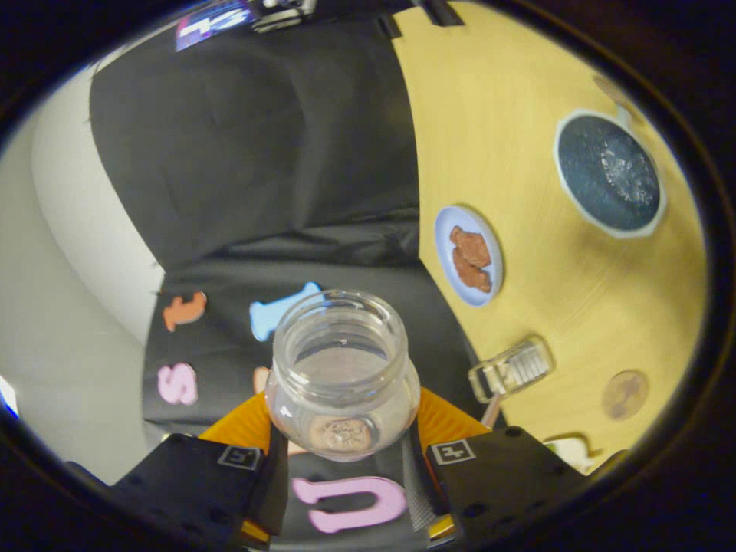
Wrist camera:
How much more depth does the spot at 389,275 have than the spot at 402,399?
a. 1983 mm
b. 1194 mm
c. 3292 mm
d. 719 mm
d. 719 mm

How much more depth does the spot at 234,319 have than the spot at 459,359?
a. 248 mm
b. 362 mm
a. 248 mm

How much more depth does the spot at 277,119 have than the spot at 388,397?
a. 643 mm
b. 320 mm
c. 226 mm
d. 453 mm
a. 643 mm

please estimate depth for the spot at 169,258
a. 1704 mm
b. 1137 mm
b. 1137 mm

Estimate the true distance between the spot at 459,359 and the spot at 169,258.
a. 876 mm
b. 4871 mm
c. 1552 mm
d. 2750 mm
c. 1552 mm

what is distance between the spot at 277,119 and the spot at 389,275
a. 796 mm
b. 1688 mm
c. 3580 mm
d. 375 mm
a. 796 mm

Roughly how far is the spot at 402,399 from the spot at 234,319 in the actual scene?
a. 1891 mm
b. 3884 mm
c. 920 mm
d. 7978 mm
c. 920 mm

